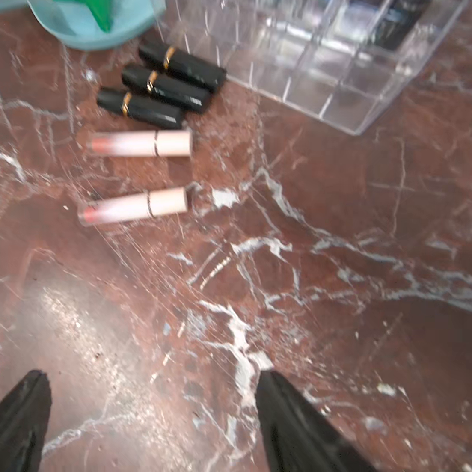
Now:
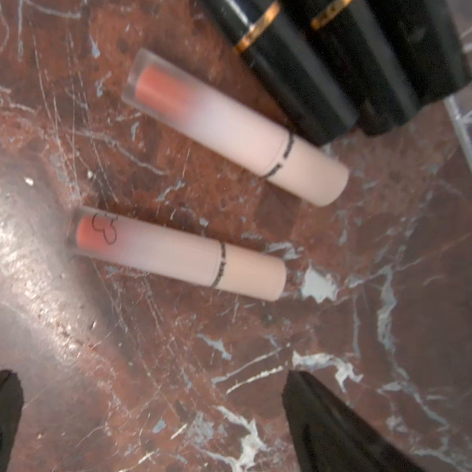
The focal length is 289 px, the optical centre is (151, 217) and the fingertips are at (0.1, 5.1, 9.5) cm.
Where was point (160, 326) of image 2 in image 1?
[144, 257]
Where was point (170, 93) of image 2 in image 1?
[104, 143]
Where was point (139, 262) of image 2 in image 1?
[111, 214]
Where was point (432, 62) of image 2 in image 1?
[202, 76]
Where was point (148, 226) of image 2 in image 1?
[113, 199]
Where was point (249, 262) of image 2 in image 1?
[162, 193]
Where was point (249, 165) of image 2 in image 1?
[145, 152]
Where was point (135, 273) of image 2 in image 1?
[121, 231]
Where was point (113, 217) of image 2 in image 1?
[97, 201]
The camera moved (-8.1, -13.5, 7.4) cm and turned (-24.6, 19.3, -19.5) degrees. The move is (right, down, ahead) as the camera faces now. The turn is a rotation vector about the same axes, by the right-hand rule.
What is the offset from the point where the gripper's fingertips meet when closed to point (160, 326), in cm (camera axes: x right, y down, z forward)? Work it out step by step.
Match in image 1: (144, 257)
Lens distortion: small
Without the rotation = (144, 257) rotated by (24.6, -19.3, 19.5) degrees = (48, 106)
Shift in y = 106 − 326 = -220 px
Pixels from centre = 106 − 217 = -111 px
Depth = (focal length × move down − pixels from centre × move ahead) ÷ shift = (289 × (-13.5) − (-111) × 7.4) ÷ (-220) = (-3901.5 − (-821.4)) ÷ (-220) = -3080.1 ÷ (-220) = 14.0 cm
Right of the camera ≈ 0.5 cm
Down from the camera ≈ 4.9 cm
From the fingertips = (right, down, depth) − fingertips = (0.5, 4.9, 14.0) − (0.1, 5.1, 9.5) = (0.4, -0.2, 4.5) cm
If I closed now, would that point be between the fingertips? no
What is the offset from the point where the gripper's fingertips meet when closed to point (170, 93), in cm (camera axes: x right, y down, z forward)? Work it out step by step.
Match in image 1: (104, 143)
Lens distortion: small
Without the rotation = (104, 143) rotated by (24.6, -19.3, 19.5) degrees = (33, -76)
Shift in y = -76 − 93 = -169 px
Pixels from centre = -76 − 217 = -293 px
Depth = (focal length × move down − pixels from centre × move ahead) ÷ shift = (289 × (-13.5) − (-293) × 7.4) ÷ (-169) = (-3901.5 − (-2168.2)) ÷ (-169) = -1733.3 ÷ (-169) = 10.3 cm
Right of the camera ≈ 0.7 cm
Down from the camera ≈ -4.1 cm
From the fingertips = (right, down, depth) − fingertips = (0.7, -4.1, 10.3) − (0.1, 5.1, 9.5) = (0.6, -9.2, 0.8) cm
If I closed now, would that point be between the fingertips? no
